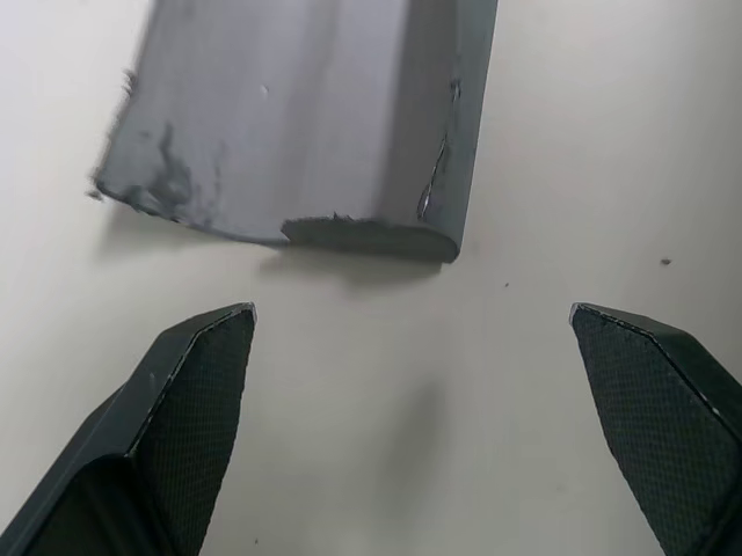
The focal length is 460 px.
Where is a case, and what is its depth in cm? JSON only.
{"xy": [313, 115], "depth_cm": 17.7}
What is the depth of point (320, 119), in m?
0.18
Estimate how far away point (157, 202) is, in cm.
15.4
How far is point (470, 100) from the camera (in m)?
0.13
